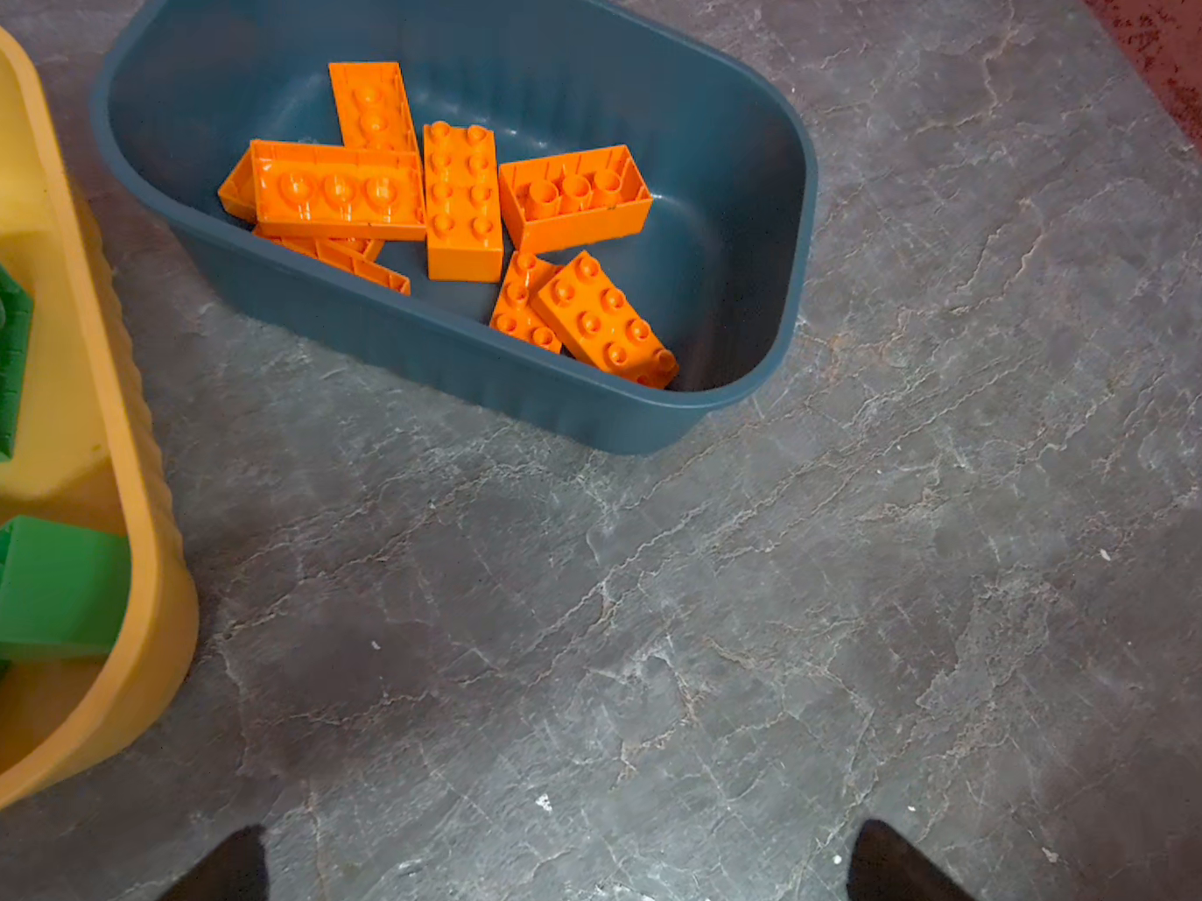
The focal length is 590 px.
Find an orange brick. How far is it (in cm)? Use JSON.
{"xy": [574, 199], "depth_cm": 26.4}
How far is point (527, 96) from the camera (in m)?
0.28
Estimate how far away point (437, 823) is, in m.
0.20
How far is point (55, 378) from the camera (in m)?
0.22
